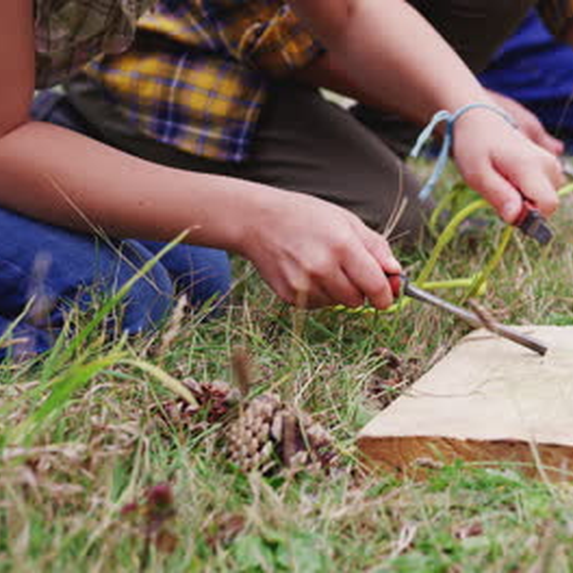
Estimate the distance that separates the wooden plank on grass located at (x=541, y=404) and the pine cone located at (x=278, y=439).

Around 5.8in

Could you estimate how far the wooden plank on grass located at (x=541, y=404) is from the camera?

Around 36.7in

